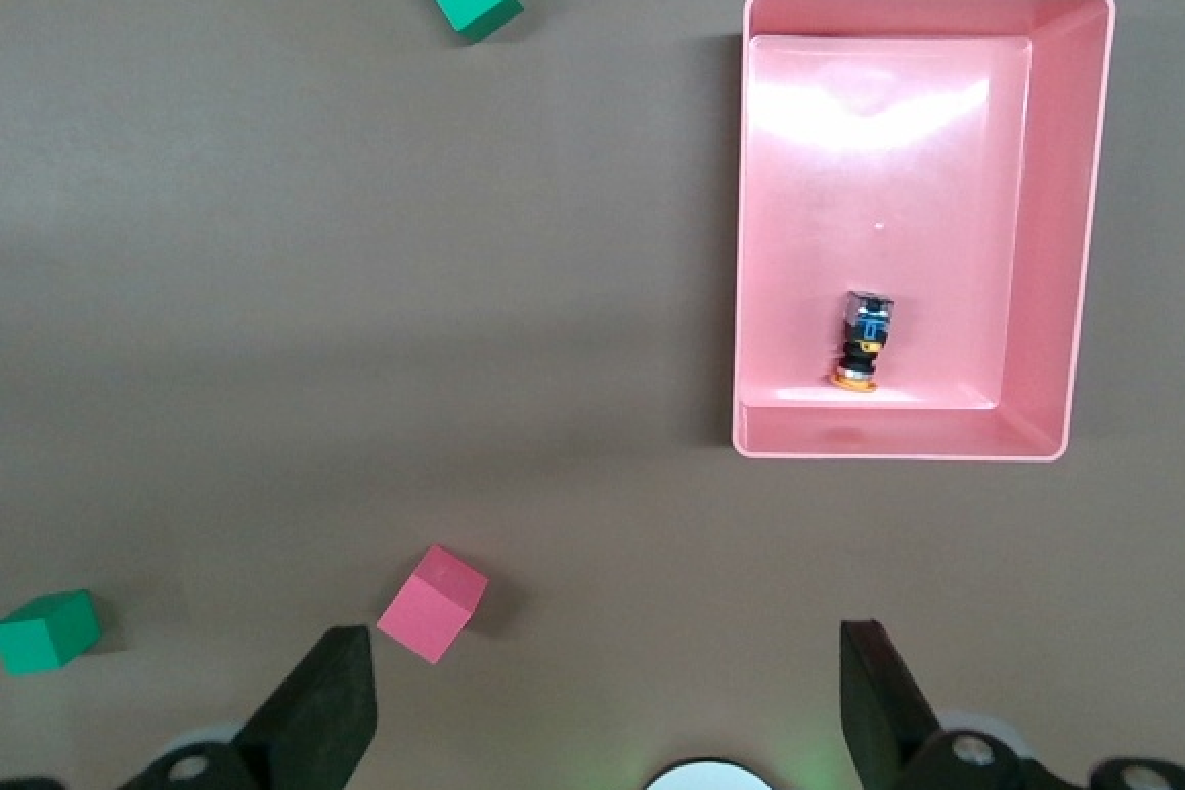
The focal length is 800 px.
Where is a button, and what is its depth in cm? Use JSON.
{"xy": [868, 344], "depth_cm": 62.0}
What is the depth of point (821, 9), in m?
0.541
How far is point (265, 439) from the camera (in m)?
0.691
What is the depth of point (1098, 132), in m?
0.525
